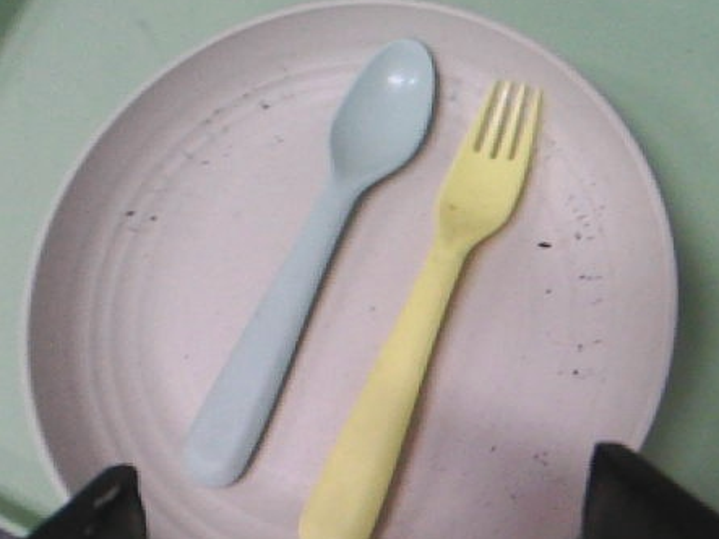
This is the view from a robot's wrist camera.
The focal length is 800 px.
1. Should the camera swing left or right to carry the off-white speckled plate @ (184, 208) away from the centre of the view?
Right.
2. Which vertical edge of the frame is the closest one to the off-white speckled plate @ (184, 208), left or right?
Left.
